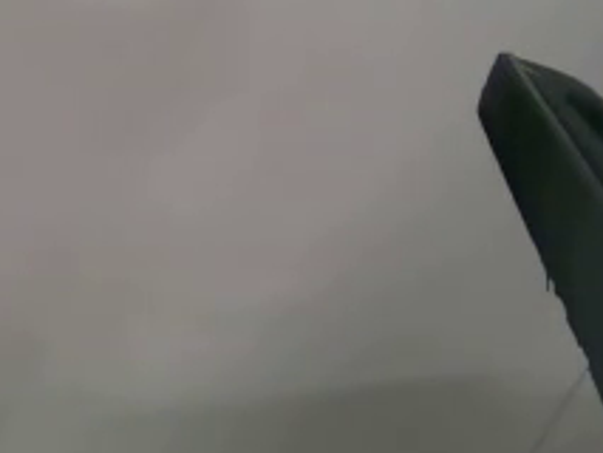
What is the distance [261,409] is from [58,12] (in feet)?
0.86

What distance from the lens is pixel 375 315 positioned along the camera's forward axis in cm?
41.2

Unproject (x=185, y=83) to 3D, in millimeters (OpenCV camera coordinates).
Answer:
(-34, -43, 274)

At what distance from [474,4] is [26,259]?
0.560 feet

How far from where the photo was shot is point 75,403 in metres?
0.41

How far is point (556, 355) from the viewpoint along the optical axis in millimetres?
480

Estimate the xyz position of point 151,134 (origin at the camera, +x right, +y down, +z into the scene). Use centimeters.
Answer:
(-4.7, -2.9, 28.8)

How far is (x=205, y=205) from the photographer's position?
1.057ft

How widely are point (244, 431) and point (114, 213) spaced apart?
0.627 feet

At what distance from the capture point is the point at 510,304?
431 mm

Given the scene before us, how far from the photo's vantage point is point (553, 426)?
0.55m

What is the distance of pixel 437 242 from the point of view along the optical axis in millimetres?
378

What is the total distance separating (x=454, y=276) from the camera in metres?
0.40

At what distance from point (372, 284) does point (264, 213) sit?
74 millimetres

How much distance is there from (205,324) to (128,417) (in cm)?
8.0

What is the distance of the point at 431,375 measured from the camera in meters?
0.47

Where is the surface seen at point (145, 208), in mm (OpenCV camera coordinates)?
(-53, -6, 315)
